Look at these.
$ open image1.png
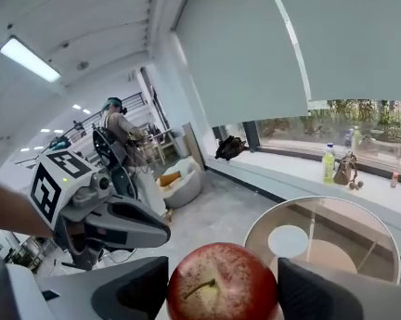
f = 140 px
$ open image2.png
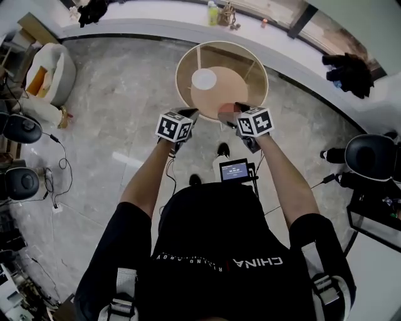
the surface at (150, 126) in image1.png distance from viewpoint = 8.2 m
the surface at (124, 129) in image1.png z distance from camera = 1.6 m
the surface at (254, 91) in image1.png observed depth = 1.3 m
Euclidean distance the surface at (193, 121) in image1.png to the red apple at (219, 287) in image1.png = 2.7 m
